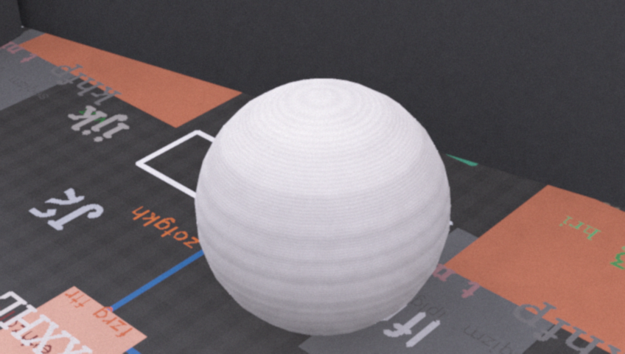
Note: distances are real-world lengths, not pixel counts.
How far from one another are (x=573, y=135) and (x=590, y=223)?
0.028 meters

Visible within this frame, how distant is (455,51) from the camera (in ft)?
1.168

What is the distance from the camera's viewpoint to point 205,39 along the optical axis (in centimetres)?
41.2

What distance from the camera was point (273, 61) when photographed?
40.0 centimetres

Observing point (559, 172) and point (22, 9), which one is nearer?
point (559, 172)

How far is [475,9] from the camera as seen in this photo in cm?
34.4

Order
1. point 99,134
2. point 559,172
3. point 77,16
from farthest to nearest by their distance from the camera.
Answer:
point 77,16 → point 99,134 → point 559,172

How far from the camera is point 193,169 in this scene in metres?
0.374

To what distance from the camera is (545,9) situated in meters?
0.331

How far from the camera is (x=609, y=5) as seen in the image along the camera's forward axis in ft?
1.050

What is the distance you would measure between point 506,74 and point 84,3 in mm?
176

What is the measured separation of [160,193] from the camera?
1.190 feet

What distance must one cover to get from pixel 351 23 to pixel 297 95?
3.87 inches

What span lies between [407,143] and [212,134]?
12.9 centimetres

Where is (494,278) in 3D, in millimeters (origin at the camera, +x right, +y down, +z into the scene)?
(52, 29, 324)

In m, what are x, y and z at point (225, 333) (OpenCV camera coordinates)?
(-0.024, 0.042, 0.307)

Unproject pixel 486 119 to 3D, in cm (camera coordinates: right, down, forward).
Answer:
(5.6, -1.9, 36.2)

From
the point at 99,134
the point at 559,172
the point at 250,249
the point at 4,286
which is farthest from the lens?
the point at 99,134

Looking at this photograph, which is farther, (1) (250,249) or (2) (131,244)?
(2) (131,244)

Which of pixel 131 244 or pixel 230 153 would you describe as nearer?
pixel 230 153

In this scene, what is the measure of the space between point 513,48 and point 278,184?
112 mm

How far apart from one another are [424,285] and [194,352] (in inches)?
2.71

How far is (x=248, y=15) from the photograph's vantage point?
395mm
